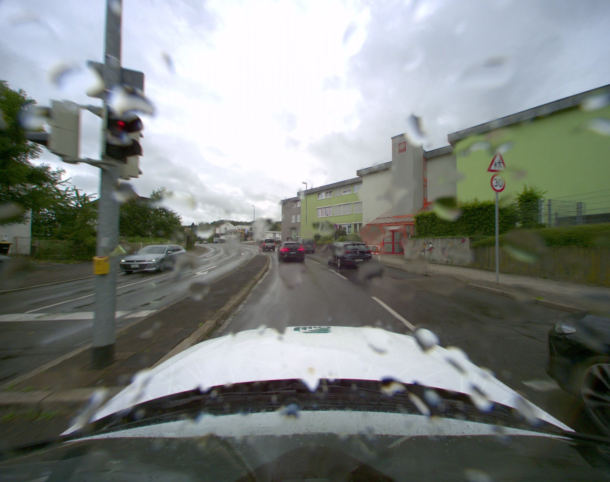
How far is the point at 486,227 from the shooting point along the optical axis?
1116cm

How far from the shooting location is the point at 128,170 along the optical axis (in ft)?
9.68

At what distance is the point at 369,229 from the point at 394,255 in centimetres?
630

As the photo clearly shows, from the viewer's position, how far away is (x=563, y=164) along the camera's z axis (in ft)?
53.2

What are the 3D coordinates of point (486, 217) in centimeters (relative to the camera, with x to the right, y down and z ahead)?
(864, -106, 1114)

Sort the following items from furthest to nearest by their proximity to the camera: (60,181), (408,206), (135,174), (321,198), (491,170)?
(321,198), (408,206), (60,181), (491,170), (135,174)

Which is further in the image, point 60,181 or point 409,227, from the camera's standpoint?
point 409,227

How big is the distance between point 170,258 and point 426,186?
25408mm

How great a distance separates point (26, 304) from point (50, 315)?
211 cm

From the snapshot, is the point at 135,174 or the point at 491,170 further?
the point at 491,170

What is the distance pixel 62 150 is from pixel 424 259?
15.4 meters

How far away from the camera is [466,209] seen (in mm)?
12111

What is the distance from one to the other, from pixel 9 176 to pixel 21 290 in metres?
4.25

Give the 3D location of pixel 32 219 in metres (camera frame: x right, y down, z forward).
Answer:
(-12.52, -0.91, 10.32)

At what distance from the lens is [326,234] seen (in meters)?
36.9

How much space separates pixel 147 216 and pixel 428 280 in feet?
109

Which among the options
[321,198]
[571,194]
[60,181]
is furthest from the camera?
[321,198]

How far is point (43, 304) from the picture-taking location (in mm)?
5868

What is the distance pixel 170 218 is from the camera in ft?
99.3

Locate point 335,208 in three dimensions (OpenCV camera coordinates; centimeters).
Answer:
(436, -523, 3880)

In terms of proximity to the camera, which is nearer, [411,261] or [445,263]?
[445,263]

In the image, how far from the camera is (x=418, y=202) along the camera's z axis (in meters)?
23.0

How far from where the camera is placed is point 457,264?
37.6 feet
